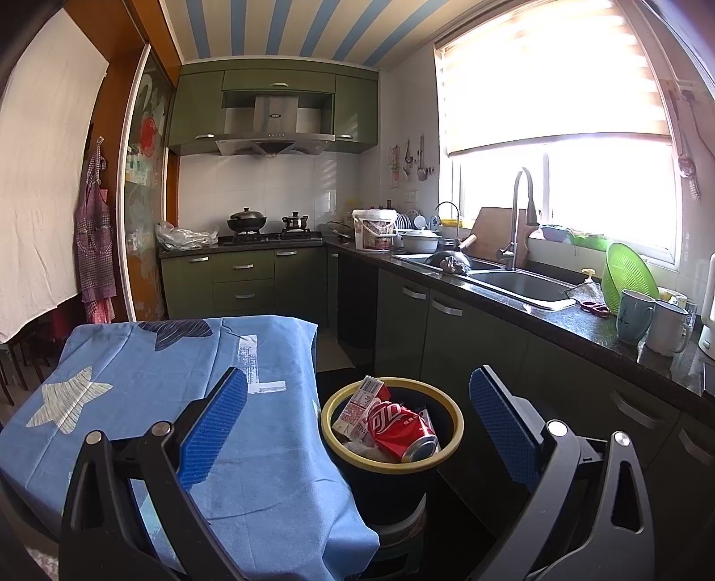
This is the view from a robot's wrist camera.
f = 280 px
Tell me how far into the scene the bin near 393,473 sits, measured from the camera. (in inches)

It's 11.9 in away.

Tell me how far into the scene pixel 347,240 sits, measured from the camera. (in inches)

It's 81.4 in away.

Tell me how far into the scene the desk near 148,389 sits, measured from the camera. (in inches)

It's 13.8 in away.

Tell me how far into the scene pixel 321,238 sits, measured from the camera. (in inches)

It's 84.3 in away.

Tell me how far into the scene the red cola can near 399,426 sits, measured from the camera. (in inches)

It's 14.8 in away.

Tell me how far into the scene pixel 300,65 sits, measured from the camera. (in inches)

It's 66.3 in away.

